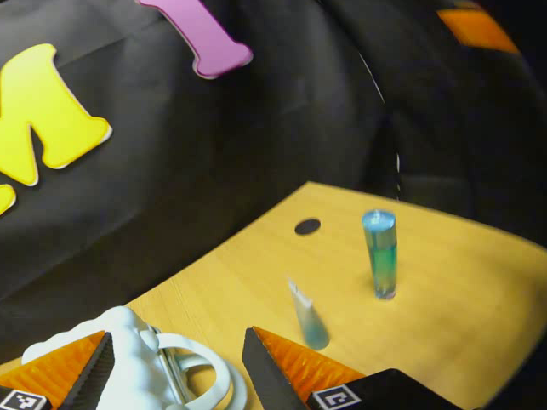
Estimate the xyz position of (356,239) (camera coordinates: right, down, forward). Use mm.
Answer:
(150, 64, 458)

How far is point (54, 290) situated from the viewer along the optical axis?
372 millimetres

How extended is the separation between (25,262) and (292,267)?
499 mm

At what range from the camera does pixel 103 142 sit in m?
0.382

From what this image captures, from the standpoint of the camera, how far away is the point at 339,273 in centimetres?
40.5

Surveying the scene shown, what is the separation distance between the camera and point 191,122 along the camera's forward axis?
0.460 m

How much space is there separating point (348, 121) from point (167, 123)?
45.6 centimetres

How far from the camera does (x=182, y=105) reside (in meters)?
0.444

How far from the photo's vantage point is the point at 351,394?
2.55 inches

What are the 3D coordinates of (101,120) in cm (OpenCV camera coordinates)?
(-28.0, -17.4, 37.2)

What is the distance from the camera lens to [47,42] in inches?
10.88

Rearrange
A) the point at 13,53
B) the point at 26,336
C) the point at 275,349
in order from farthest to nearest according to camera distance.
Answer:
the point at 26,336 > the point at 13,53 > the point at 275,349

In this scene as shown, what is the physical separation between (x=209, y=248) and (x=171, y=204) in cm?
13.8

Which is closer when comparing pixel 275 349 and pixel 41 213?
pixel 275 349

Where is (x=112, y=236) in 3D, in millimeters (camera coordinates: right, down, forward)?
(-288, 64, 422)

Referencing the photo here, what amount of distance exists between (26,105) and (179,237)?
0.418m

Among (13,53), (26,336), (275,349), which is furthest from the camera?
(26,336)

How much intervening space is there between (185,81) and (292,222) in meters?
0.383

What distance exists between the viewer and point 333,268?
42.0 centimetres

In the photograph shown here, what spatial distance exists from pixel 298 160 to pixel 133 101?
0.375 m

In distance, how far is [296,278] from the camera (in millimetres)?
427

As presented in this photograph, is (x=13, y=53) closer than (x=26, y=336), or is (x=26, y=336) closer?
(x=13, y=53)
